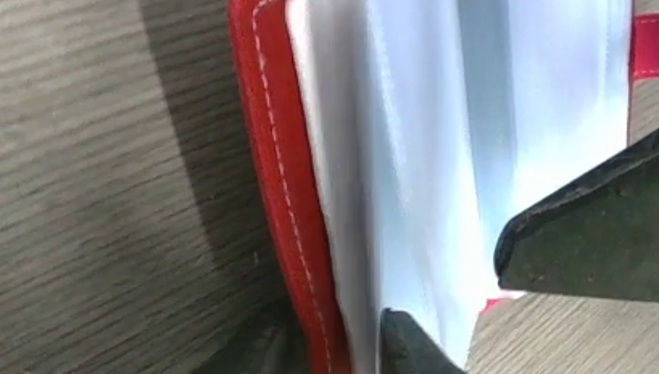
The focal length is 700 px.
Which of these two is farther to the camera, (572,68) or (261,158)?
(572,68)

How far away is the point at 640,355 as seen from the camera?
0.284 metres

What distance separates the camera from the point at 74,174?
0.117m

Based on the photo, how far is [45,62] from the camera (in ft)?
0.367

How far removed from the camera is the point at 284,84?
12.4 centimetres

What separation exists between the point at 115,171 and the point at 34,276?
0.87 inches

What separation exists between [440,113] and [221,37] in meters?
0.055

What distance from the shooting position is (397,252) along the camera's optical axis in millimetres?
153

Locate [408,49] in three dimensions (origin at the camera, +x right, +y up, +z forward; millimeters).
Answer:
(17, 29, 148)

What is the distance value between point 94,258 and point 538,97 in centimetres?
12.1

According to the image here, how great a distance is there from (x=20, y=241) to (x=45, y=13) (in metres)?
0.036

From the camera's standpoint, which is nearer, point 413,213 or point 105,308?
point 105,308

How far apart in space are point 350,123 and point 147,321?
0.178 feet

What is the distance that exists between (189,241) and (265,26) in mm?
43

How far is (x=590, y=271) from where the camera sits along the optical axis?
129 millimetres

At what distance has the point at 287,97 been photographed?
125 millimetres

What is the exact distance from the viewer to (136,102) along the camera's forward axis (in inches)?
4.83

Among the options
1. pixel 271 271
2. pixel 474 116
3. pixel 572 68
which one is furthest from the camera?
pixel 572 68

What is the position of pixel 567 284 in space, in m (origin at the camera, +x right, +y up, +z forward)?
(0.045, -0.019, 0.130)

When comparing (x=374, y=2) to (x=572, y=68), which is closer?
(x=374, y=2)

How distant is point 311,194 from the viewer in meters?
0.133

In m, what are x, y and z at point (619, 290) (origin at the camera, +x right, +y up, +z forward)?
(0.056, -0.020, 0.132)

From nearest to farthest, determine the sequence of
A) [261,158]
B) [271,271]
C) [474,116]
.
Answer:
[261,158], [271,271], [474,116]
